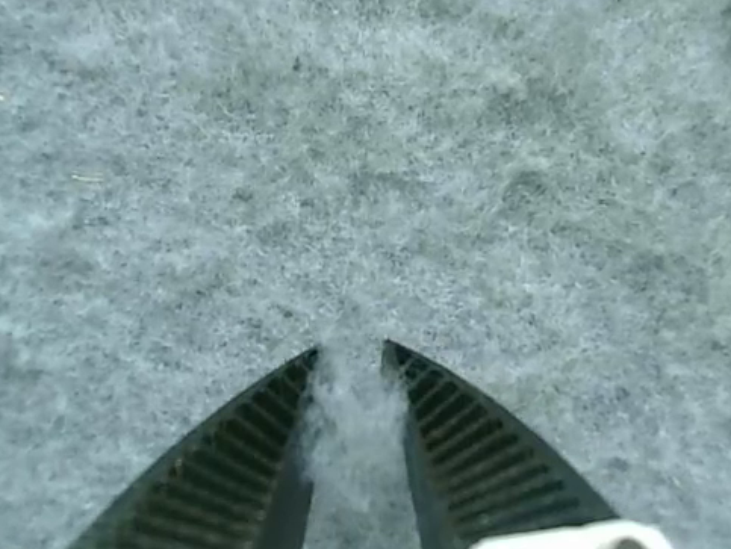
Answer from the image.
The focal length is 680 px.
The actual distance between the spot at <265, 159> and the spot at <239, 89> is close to 1.5 centimeters.
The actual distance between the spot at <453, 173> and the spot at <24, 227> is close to 8.7 centimeters.
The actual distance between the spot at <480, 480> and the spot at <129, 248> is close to 8.4 centimeters.
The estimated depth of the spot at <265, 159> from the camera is 13.8 centimeters.
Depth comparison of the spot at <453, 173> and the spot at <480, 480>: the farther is the spot at <453, 173>.
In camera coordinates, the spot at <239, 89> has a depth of 13.9 centimeters.
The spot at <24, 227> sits 14.0 centimeters from the camera.
